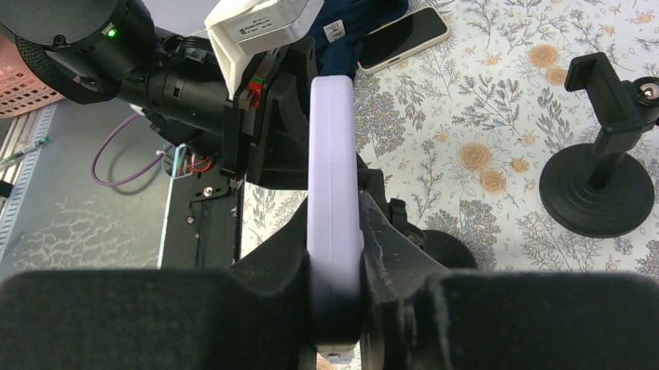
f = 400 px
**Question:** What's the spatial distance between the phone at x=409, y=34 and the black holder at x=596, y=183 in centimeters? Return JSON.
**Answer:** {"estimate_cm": 34.6}

